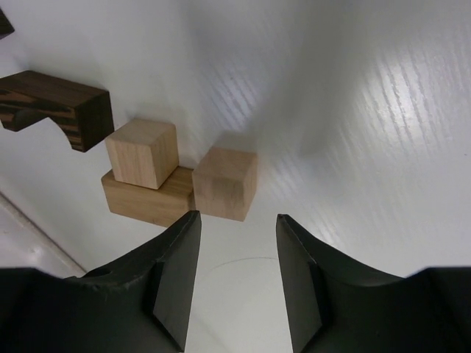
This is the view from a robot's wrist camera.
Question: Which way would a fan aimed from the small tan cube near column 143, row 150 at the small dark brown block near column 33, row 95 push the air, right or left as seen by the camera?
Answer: left

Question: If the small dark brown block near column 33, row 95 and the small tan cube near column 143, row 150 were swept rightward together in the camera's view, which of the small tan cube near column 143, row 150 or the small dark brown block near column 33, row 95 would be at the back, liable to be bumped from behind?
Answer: the small dark brown block

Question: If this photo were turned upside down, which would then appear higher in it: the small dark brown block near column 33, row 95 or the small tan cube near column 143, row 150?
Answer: the small tan cube

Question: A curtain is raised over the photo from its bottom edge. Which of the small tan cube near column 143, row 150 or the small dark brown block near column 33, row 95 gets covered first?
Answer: the small tan cube

